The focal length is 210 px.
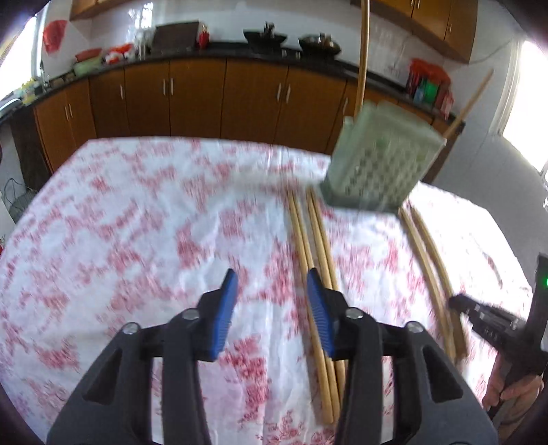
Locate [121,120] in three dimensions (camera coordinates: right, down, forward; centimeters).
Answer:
(-115.7, -78.6, 114.8)

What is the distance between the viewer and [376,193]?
25.8 cm

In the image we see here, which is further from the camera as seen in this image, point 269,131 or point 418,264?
point 269,131

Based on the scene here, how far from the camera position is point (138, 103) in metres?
1.08

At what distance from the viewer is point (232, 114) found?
4.035 ft

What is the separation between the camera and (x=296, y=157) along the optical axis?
34.6 cm

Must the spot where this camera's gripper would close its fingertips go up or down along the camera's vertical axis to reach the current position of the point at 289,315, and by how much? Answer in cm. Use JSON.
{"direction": "down", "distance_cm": 4.2}

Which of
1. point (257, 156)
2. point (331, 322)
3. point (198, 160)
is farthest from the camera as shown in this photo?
point (257, 156)

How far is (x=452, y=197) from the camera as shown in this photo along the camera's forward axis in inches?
16.45

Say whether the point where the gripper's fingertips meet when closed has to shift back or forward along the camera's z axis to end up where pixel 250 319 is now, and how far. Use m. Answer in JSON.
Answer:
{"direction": "forward", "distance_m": 0.026}

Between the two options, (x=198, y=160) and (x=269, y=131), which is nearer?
(x=198, y=160)

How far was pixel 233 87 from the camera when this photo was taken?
3.586 ft

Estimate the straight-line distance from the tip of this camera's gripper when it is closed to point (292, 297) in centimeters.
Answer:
5.8

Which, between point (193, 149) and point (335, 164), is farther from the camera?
point (193, 149)

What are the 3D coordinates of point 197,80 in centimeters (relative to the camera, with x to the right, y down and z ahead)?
(-47.4, -89.6, 103.2)

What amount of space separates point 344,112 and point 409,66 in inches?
43.68

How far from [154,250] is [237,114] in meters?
1.29

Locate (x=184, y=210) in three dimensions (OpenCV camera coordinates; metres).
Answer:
(-0.100, -0.015, 0.223)

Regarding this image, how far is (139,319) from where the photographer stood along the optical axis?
13.3 centimetres

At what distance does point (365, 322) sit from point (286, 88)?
135.9cm

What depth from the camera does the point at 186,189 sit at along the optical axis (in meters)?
0.25

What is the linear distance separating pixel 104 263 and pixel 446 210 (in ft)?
1.97

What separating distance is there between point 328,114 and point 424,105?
2.970 feet

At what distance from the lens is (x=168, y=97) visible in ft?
3.57

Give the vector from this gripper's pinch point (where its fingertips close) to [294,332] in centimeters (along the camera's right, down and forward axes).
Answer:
(1.8, 5.4, 2.4)

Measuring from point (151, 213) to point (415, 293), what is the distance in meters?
0.32

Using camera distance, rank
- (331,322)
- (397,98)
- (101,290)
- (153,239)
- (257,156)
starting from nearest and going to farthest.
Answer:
1. (331,322)
2. (101,290)
3. (153,239)
4. (257,156)
5. (397,98)
